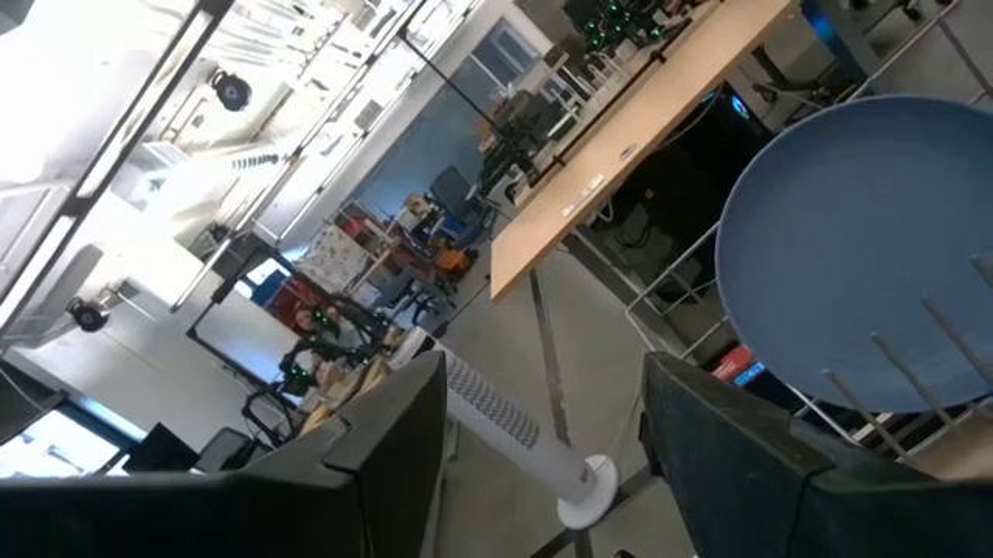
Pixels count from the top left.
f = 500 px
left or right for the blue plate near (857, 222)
right

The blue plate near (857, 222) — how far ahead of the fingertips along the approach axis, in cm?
21

